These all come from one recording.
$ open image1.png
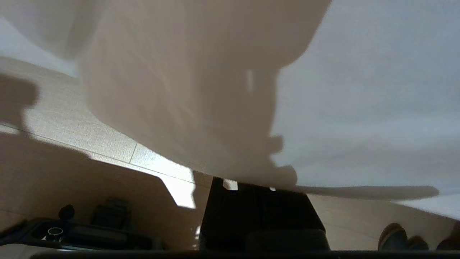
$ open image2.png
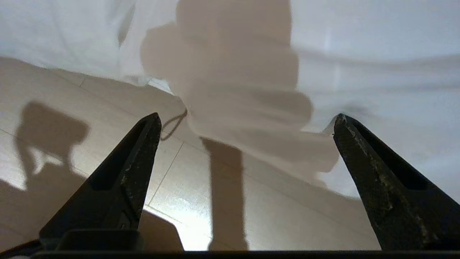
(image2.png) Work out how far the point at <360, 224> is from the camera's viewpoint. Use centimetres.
69.1 cm from the camera.

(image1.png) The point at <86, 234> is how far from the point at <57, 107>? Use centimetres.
About 34.3 cm.

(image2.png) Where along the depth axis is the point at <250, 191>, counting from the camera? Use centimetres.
Maybe 66.7 cm.

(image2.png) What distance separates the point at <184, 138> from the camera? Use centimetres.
I'd estimate 66.8 cm.

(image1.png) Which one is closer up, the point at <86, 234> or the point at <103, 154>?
I'd say the point at <86, 234>.

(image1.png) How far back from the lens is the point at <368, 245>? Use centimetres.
Roughly 84.8 cm.

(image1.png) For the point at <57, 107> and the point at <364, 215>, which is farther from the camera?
The more distant is the point at <364, 215>.

